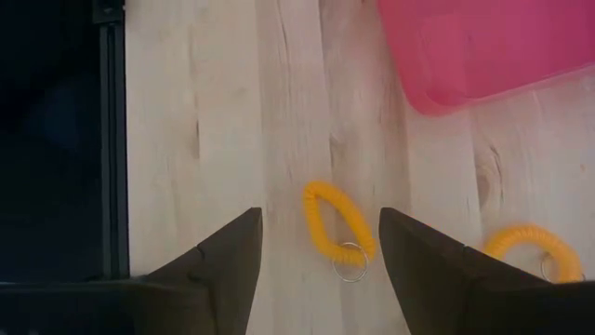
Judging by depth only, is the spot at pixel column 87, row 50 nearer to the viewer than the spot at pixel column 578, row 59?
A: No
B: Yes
A
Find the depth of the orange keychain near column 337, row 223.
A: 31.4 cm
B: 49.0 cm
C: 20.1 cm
C
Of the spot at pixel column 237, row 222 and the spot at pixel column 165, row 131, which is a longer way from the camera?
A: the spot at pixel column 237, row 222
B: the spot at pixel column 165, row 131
B
